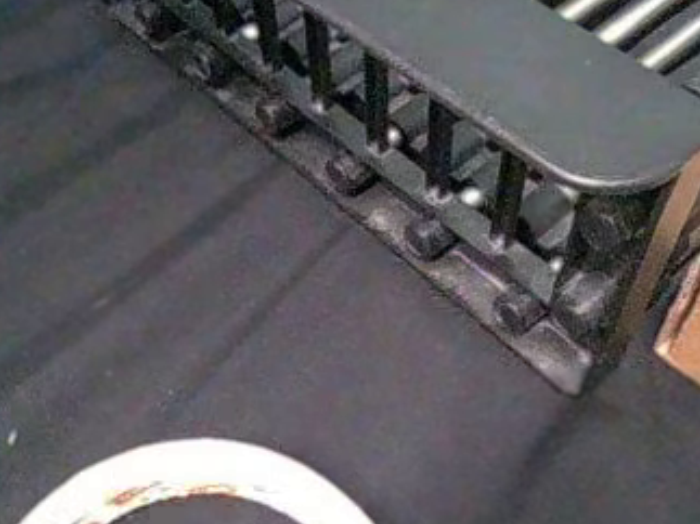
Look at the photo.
the white tape at (187, 464) depth (centimetres) = 19.5
nearest pick (the surface at (96, 213), the surface at (575, 111)) = surface at (575, 111)
less depth (the surface at (98, 224) vs the surface at (360, 470)) = surface at (360, 470)
the surface at (92, 488)/the surface at (59, 239) farther from lens = surface at (59, 239)
viewer distance to the surface at (551, 338) (centimetres) = 21.4
